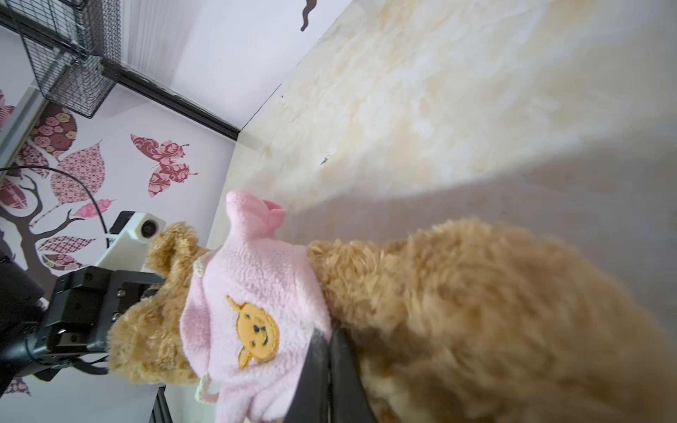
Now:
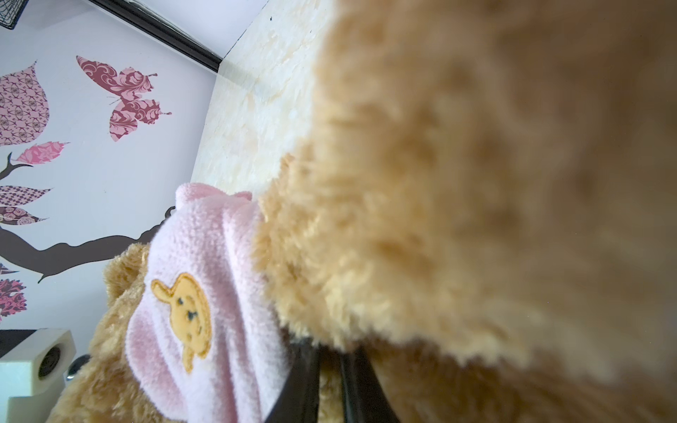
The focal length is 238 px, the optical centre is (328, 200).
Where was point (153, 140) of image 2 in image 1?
[182, 195]
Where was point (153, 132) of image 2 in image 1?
[182, 189]
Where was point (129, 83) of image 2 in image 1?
[167, 152]
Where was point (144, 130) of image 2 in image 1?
[175, 188]
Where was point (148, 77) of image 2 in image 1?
[182, 147]
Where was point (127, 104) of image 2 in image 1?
[164, 167]
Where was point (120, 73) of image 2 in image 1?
[161, 145]
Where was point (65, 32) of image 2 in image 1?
[125, 118]
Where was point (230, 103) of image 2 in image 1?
[249, 158]
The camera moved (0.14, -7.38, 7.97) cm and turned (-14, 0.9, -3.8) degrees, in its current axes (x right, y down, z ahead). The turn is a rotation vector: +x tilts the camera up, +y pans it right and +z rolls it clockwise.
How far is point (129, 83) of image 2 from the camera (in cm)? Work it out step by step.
Match in image 1: (167, 152)
Lens distortion: small, but non-square pixels can throw off triangulation
Estimated depth ≈ 58.5 cm
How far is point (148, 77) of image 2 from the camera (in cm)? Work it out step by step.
Match in image 1: (182, 147)
Lens distortion: small, but non-square pixels can throw off triangulation
Estimated depth ≈ 60.8 cm
